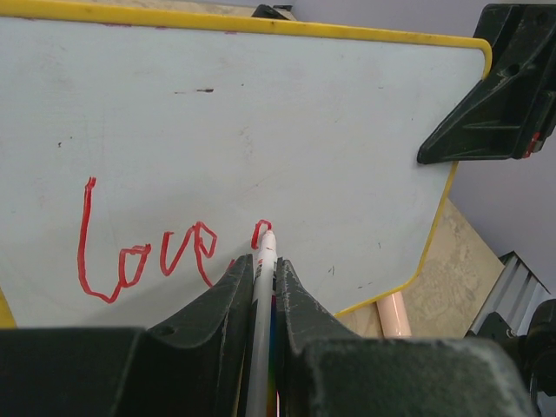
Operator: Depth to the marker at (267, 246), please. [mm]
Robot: Roughly 165 millimeters
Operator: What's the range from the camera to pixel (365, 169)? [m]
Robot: Roughly 0.222 meters
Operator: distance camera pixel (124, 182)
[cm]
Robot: Roughly 15.3 centimeters
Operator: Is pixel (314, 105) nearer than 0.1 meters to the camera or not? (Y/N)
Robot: N
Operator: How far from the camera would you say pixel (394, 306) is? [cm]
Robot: Roughly 40.1 centimeters
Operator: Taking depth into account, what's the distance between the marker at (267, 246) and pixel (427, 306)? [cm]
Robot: Roughly 39.2 centimeters
